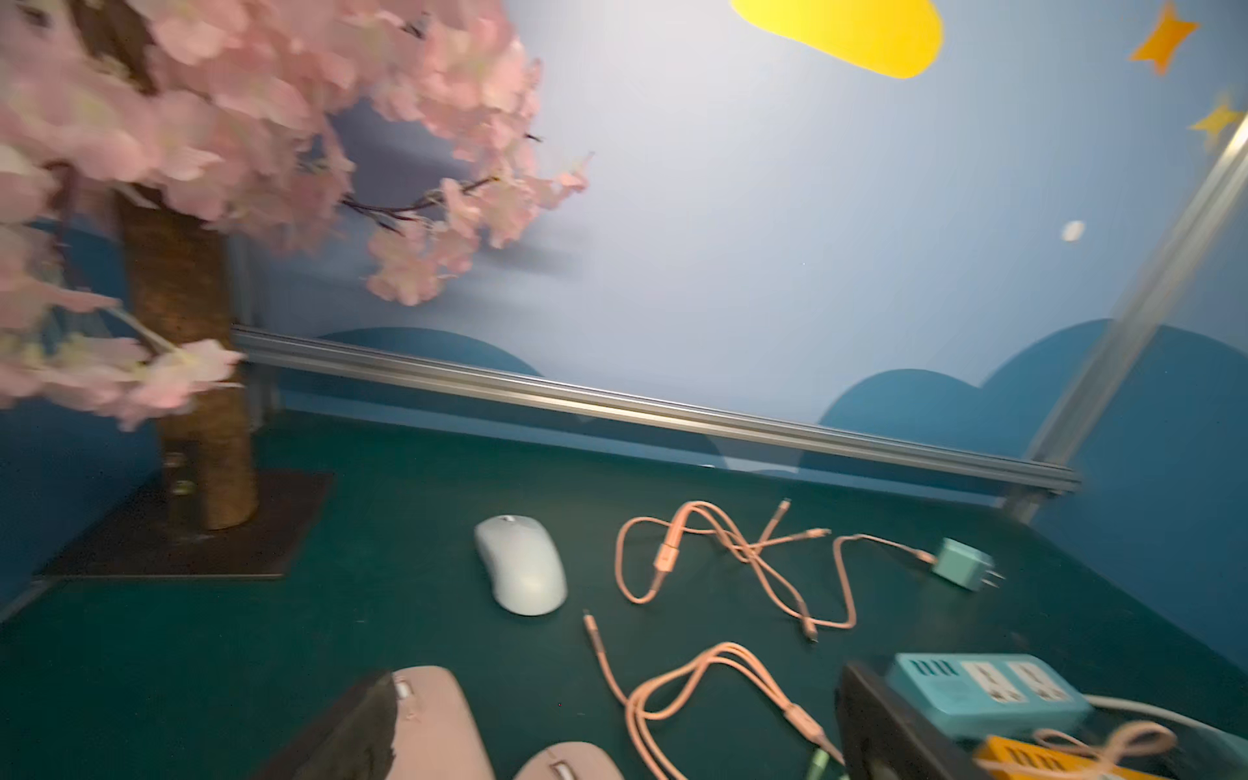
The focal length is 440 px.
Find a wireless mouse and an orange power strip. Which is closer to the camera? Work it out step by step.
Wireless mouse: at (517, 550), depth ≈ 35.5 cm
Orange power strip: at (1007, 751), depth ≈ 28.7 cm
Comparison: 28.7 < 35.5
Answer: orange power strip
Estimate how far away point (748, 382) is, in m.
0.64
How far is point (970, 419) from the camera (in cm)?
68.8
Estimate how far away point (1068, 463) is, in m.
0.67
